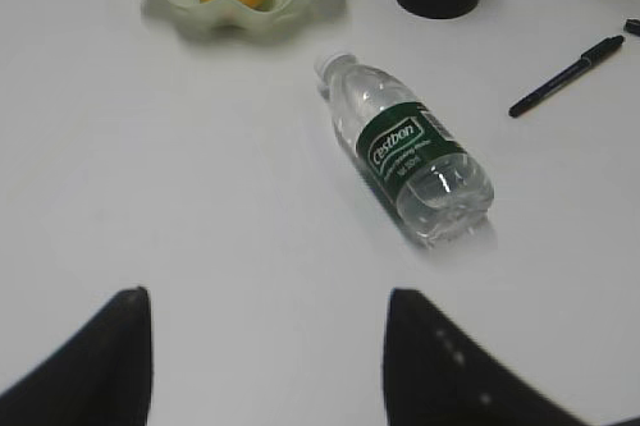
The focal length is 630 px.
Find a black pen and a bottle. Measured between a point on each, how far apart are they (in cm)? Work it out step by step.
Black pen: at (612, 44), depth ≈ 53.0 cm
Bottle: at (438, 188), depth ≈ 39.4 cm
Offset in the image plane ≈ 21.7 cm
Depth offset = 53.0 - 39.4 = 13.6 cm
Total distance = √(offset in the image plane² + depth offset²) = √(21.7² + 13.6²) = 25.6 cm
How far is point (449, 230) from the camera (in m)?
0.420
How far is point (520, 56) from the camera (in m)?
0.540
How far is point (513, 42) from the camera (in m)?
0.553
